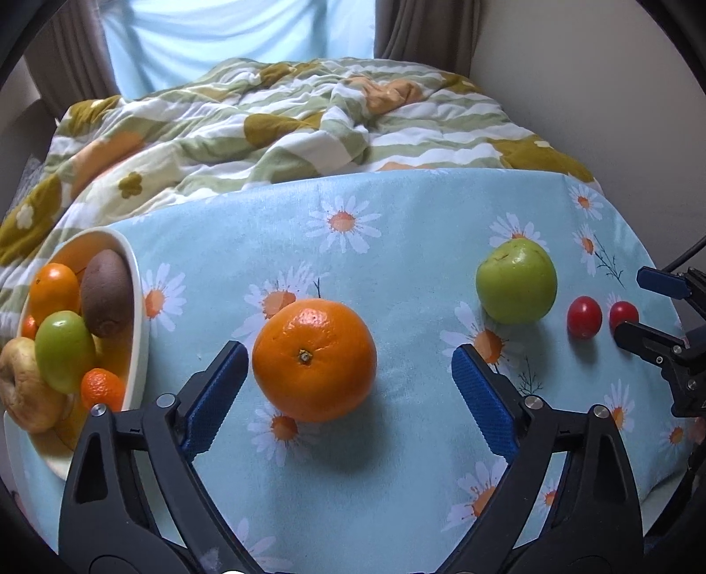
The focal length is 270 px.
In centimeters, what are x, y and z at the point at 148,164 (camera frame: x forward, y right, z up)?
(45.9, -46.3, 24.1)

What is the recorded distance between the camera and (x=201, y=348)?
14.5 centimetres

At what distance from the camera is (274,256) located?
0.591ft

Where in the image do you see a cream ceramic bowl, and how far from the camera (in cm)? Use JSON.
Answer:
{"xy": [138, 318], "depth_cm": 11.5}

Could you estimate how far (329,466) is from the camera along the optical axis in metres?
0.116

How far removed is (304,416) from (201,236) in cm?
15.5

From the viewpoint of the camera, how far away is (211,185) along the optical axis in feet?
1.476

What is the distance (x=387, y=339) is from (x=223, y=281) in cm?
11.3

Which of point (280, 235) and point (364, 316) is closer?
point (364, 316)

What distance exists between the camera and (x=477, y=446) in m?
0.119

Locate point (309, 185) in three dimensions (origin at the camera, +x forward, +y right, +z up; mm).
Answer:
(217, -34, 70)

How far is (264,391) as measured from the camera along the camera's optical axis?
110 millimetres

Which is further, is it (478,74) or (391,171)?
(478,74)

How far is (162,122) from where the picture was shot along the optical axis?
54.8 centimetres

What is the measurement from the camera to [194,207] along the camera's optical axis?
0.205 m

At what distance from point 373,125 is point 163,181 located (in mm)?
520

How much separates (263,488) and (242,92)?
984 millimetres

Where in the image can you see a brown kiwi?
(106, 292)

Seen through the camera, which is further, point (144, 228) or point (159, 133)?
point (159, 133)
